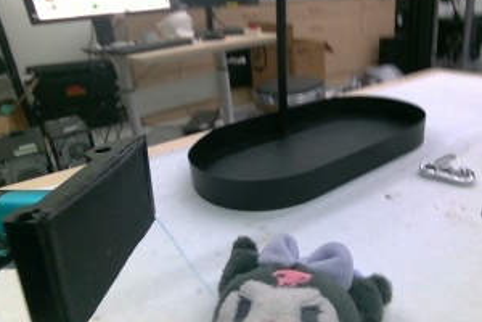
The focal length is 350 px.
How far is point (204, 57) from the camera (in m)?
2.600
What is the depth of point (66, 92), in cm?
239.9
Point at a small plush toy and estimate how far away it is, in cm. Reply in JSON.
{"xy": [281, 287], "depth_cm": 14.8}
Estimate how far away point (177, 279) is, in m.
0.227
